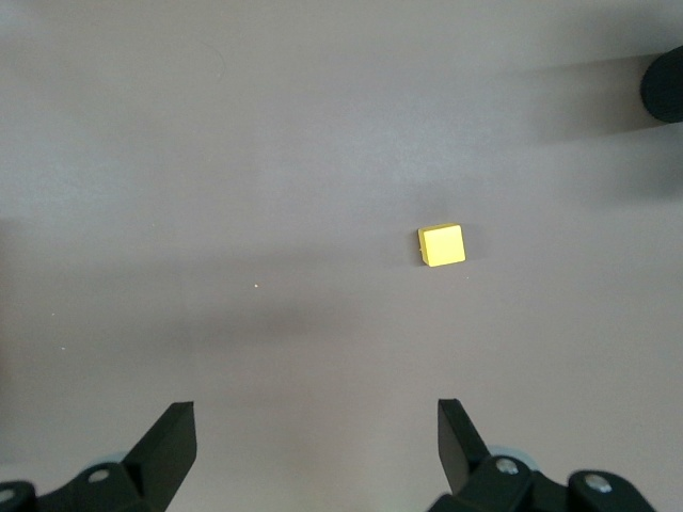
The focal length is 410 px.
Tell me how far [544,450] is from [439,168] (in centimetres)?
46.4

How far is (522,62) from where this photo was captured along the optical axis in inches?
21.87

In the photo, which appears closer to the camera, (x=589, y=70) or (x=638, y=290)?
(x=589, y=70)

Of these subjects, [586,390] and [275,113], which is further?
[586,390]

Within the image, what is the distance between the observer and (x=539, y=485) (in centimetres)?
10.3

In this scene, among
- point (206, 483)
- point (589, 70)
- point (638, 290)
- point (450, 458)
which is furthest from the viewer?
point (206, 483)

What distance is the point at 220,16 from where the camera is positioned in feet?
1.811

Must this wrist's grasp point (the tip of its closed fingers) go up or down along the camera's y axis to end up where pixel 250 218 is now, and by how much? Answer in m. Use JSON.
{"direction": "up", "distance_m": 0.116}

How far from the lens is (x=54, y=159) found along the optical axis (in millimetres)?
581

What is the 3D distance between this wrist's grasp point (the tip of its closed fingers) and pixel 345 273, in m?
0.437

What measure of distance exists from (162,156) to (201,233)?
11.9cm

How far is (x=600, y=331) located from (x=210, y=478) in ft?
2.093

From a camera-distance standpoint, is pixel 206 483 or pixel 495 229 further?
pixel 206 483

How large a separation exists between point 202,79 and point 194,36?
5.6 centimetres

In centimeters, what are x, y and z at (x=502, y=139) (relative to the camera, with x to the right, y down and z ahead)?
(21.9, -16.4, 57.0)

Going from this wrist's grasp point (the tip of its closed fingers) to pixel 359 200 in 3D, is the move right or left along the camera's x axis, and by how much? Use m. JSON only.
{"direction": "right", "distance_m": 0.032}

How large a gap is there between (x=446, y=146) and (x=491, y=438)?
44.6cm

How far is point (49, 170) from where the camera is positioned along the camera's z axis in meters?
0.583

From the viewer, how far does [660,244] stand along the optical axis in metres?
0.587

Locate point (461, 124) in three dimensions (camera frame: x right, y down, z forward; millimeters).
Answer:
(162, -184, 568)

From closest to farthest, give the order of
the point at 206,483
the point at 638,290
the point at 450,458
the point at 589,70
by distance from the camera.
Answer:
the point at 450,458 < the point at 589,70 < the point at 638,290 < the point at 206,483

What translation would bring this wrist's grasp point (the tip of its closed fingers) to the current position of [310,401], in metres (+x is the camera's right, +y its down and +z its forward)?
(-0.041, 0.159, 0.463)

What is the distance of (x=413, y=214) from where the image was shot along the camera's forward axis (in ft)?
1.925

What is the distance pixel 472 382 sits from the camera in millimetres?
620

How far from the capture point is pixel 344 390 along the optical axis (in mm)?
624

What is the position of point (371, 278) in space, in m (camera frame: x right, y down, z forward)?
(0.040, 0.031, 0.600)

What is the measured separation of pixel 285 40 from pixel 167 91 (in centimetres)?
17.8
